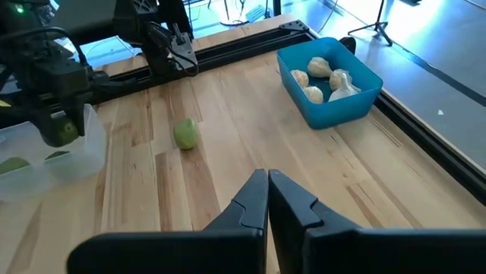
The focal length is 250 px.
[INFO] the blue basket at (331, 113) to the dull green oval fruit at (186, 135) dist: 24.3 cm.
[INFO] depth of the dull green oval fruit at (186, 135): 42.0 cm.
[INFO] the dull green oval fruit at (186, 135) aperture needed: 4.1 cm.
